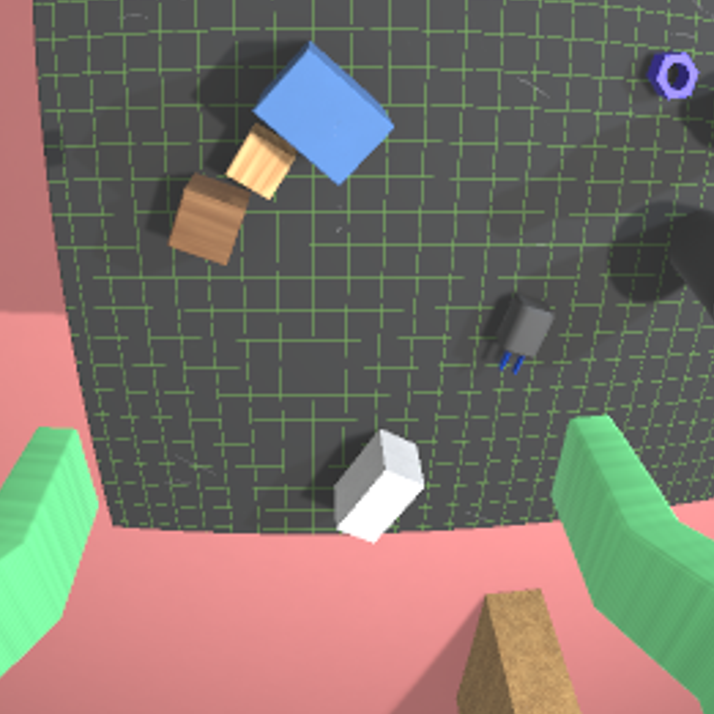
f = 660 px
I want to know how far the spot at column 510, row 6 is from the camera. In metres, please. Number only.
Answer:
0.397
At what distance from the camera does the box at column 324, row 113 appear? In metres, please. Number only.
Answer:
0.349
Distance, the charger at column 523, row 329 to the block at column 209, row 220? In metres, please. Number only.
Answer:
0.246
Distance of the cube at column 261, row 162 from the lens? In metres, please. Number only.
Answer:
0.411
Give me the depth of the spot at column 56, row 140. In metres, please. Number only.
Answer:
0.424
